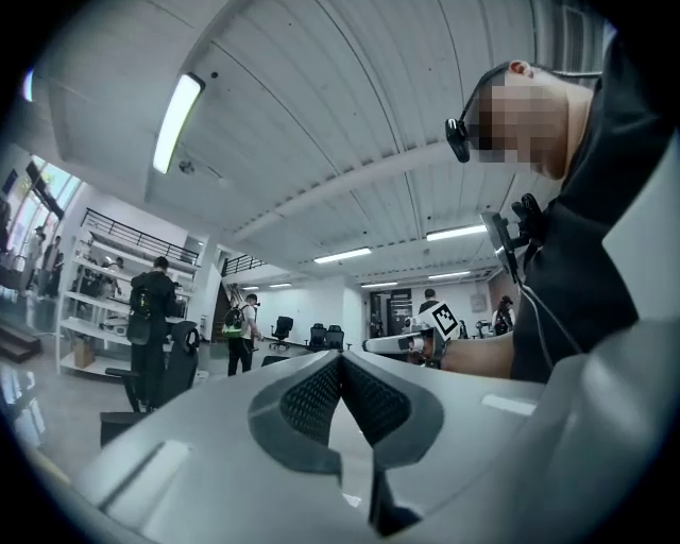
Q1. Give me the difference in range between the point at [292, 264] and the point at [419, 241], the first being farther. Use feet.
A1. 4.3

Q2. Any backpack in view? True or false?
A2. True.

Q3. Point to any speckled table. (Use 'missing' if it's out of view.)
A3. missing

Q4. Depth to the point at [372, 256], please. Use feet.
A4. 12.9

